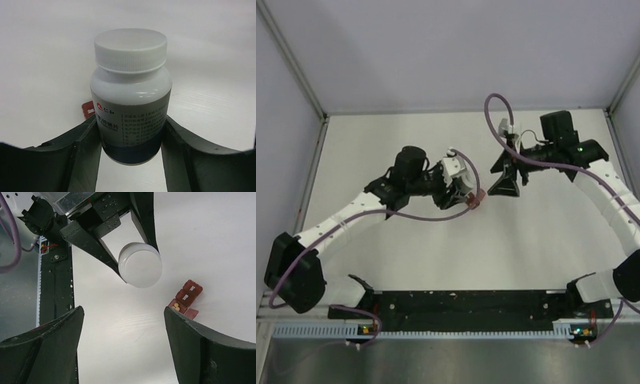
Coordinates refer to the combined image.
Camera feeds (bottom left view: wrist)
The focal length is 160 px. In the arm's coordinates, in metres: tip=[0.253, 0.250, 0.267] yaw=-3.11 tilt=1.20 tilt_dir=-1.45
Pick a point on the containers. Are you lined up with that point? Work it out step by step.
Containers: pixel (186, 296)
Spot straight below the gripper: (150, 329)
Error right in the picture ≈ 0.091 m
Error up in the picture ≈ 0.070 m
Picture right, in the arm's axes = (cos(yaw), sin(yaw)) = (cos(-3.11), sin(-3.11)) = (-1.000, -0.032)
Picture up, in the arm's axes = (-sin(yaw), cos(yaw)) = (0.032, -1.000)
Move = error right × picture right + error up × picture up = 0.091 × (-1.000, -0.032) + 0.070 × (0.032, -1.000) = (-0.089, -0.073) m
Target = tip + move = (0.253, 0.250) + (-0.089, -0.073) = (0.164, 0.177) m
Length of the move = √((-0.089)² + (-0.073)²) = 0.115 m
Lined up (within 0.02 m)? 0.115 ≥ 0.02, so no
